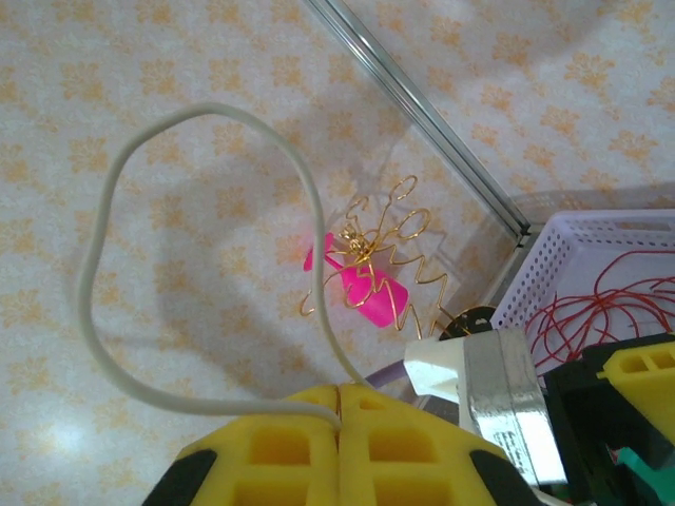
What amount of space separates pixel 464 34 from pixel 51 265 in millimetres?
633

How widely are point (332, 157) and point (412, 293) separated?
11.71 inches

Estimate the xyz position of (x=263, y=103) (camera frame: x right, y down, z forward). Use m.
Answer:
(-0.121, -0.225, 0.635)

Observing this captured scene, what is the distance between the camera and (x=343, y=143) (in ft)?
2.282

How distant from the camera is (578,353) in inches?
22.22

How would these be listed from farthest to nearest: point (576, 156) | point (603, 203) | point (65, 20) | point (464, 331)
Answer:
1. point (464, 331)
2. point (603, 203)
3. point (576, 156)
4. point (65, 20)

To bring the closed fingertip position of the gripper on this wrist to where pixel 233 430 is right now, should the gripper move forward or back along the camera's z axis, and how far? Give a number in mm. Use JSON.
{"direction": "back", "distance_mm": 24}

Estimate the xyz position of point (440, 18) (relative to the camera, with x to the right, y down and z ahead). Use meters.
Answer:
(0.131, -0.308, 0.546)

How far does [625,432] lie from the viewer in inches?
7.43

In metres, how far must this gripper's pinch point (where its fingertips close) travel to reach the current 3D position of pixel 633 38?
0.502

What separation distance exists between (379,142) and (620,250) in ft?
1.361

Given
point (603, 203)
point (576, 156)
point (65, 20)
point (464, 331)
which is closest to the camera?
point (65, 20)

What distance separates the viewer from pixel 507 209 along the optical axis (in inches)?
32.35

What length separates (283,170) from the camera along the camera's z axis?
66.1 centimetres

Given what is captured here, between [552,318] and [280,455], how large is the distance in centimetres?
64.6

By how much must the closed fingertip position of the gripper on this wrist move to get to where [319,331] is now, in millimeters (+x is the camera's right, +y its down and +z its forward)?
(-40, 108, 626)

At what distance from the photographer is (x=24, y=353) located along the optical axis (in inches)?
21.60

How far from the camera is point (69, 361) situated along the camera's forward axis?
0.571 meters

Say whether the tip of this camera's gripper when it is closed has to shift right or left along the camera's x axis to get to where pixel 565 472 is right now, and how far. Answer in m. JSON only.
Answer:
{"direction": "right", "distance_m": 0.091}

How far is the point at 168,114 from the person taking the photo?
583 millimetres

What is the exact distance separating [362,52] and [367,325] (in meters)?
0.469

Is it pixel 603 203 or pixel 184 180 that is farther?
pixel 603 203

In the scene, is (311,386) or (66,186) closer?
(66,186)

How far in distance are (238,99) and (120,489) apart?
24.26 inches

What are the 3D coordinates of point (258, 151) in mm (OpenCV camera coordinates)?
(-129, -153, 642)

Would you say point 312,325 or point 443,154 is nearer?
point 312,325

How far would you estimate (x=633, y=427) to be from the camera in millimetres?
186
